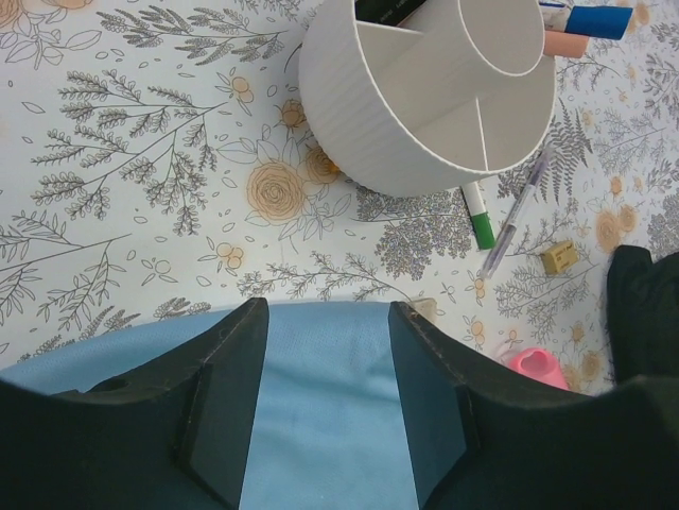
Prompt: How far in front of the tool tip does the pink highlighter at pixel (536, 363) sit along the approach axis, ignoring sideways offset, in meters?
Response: 0.066 m.

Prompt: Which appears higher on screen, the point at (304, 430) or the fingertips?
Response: The fingertips.

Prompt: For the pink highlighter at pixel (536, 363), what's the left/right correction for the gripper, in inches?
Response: Right: 6.5 in.

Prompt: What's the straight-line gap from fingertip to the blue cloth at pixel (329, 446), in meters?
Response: 0.141 m.

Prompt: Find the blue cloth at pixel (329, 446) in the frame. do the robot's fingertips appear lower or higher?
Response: Higher.

